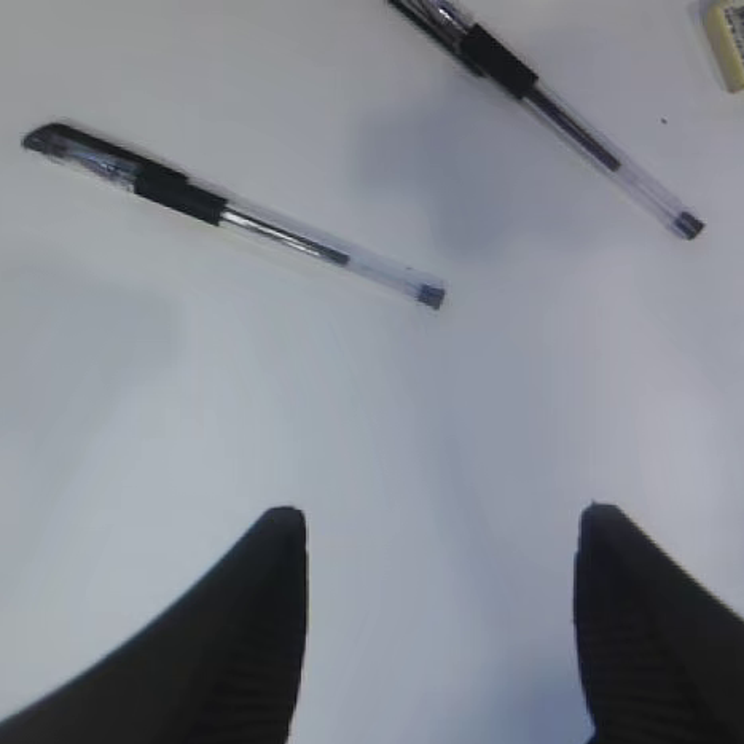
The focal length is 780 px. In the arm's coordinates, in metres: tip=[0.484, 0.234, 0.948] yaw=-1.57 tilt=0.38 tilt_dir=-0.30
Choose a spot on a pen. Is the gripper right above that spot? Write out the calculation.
Pen: pixel (142, 176)
Spot straight below the gripper: (382, 440)
Offset right in the picture: about -0.083 m
Offset up in the picture: about 0.091 m
Picture right, in the arm's axes = (cos(yaw), sin(yaw)) = (cos(-1.57), sin(-1.57)) = (0.001, -1.000)
Picture up, in the arm's axes = (-sin(yaw), cos(yaw)) = (1.000, 0.001)
Move = offset right * picture right + offset up * picture up = -0.083 * (0.001, -1.000) + 0.091 * (1.000, 0.001) = (0.091, 0.083) m
New position = tip + move = (0.484, 0.234) + (0.091, 0.083) = (0.575, 0.317) m
Length of the move = sqrt(0.091^2 + 0.083^2) = 0.123 m
Lined up (within 0.02 m)? 0.123 >= 0.02, so no
